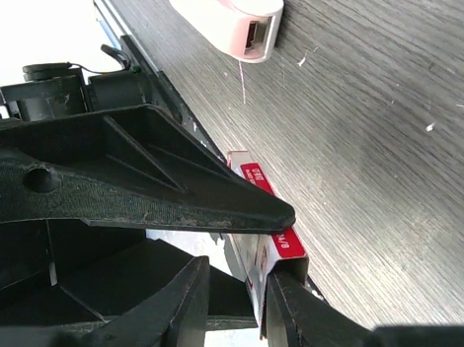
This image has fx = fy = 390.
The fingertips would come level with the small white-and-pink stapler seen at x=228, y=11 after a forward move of 0.105 metres.
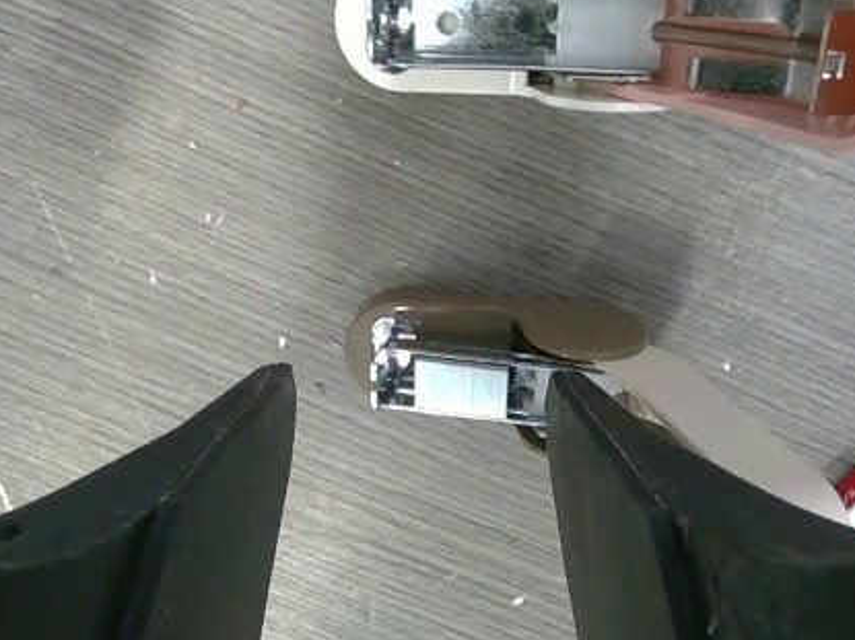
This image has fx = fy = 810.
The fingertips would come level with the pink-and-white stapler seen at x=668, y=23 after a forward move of 0.040 metres.
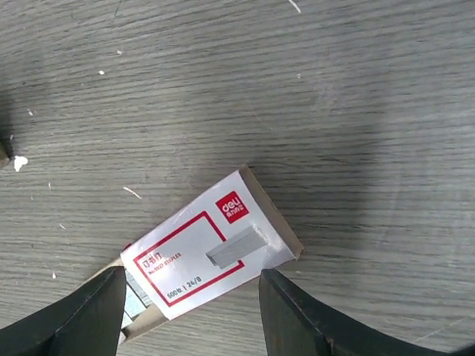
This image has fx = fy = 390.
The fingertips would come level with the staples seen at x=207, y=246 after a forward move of 0.010 metres.
